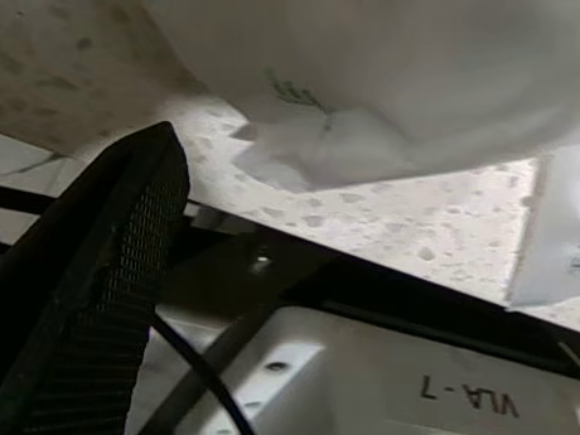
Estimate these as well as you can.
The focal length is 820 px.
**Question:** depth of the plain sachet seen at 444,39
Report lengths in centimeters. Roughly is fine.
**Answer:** 16cm.

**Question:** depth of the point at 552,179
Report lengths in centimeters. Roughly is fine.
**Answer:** 19cm.

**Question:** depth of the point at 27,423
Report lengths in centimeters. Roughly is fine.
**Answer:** 8cm.

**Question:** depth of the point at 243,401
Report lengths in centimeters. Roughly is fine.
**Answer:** 40cm.

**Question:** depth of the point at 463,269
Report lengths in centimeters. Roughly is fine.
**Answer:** 22cm.

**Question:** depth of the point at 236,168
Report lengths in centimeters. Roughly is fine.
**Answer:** 19cm.

